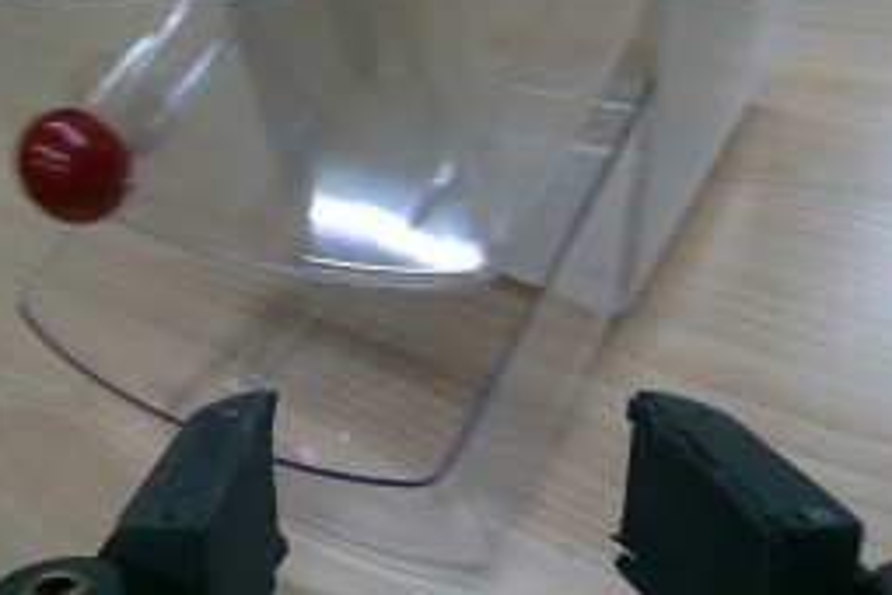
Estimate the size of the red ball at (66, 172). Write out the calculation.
Physical size ≈ 1.5 cm
Edge pixels: (37, 202), (109, 130)
Size in the image = sqrt((109 - 37)^2 + (202 - 130)^2) = 102 px
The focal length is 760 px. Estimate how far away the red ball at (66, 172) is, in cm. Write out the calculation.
Distance from the camera = focal length * physical size / size in the image = 760 * 1.5 / 102 = 11.2 cm
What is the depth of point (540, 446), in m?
0.21
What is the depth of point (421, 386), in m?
0.23
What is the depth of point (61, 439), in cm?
23.6
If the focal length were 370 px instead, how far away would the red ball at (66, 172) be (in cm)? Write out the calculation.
Distance from the camera = focal length * physical size / size in the image = 370 * 1.5 / 102 = 5.4 cm
